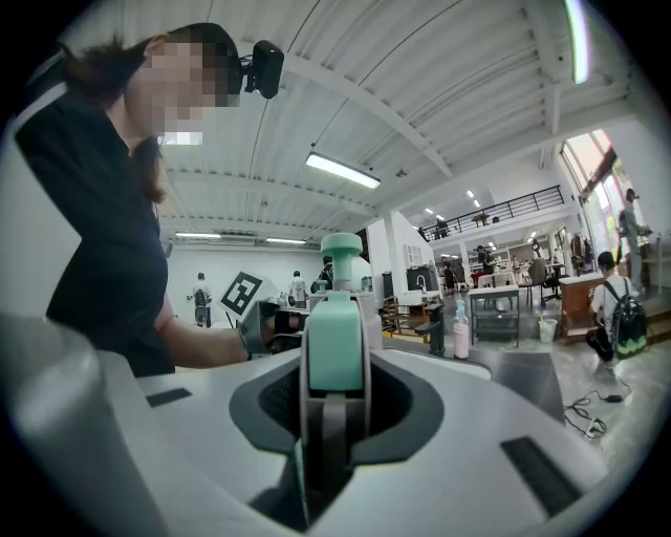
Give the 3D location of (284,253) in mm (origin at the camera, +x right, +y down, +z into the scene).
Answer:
(-1900, -493, 5266)

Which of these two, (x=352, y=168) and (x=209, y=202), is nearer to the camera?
(x=352, y=168)

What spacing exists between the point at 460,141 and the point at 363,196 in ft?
6.713

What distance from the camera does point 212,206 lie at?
2598 mm

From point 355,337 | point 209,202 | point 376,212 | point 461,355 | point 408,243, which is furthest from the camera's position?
point 408,243

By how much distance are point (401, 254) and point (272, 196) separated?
2.864 meters

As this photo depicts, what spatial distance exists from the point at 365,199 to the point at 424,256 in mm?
3303

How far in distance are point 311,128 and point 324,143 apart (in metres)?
0.281

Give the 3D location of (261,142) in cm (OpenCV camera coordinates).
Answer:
(-96.4, -154.9, 152.9)

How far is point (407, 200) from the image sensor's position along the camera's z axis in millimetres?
2910

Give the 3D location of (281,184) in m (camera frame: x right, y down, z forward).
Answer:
(-1.003, -1.439, 2.448)

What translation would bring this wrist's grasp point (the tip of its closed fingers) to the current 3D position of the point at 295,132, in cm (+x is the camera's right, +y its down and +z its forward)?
(-52.3, -165.5, 139.6)

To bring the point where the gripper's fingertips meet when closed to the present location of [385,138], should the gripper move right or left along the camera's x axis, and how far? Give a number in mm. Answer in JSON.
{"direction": "right", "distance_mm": 602}

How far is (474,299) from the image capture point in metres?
1.776

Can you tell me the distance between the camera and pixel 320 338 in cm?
7.0

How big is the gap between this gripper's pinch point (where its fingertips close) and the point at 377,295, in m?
4.046

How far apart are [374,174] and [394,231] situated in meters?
1.280

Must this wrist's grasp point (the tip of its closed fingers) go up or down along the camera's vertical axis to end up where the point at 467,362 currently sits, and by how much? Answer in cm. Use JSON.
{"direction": "down", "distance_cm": 24.9}

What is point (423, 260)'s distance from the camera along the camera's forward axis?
5.117 m

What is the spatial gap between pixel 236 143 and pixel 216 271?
4.062 m

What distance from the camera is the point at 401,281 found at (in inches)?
123.78

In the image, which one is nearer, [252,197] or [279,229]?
[252,197]

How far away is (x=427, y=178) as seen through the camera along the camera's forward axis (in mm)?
2496

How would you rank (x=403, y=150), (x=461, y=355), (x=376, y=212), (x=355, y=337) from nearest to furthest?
(x=355, y=337) → (x=461, y=355) → (x=403, y=150) → (x=376, y=212)

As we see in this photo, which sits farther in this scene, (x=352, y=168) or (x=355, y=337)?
(x=352, y=168)

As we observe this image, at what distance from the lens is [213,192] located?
7.265 ft

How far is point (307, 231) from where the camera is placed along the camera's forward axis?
14.872 ft
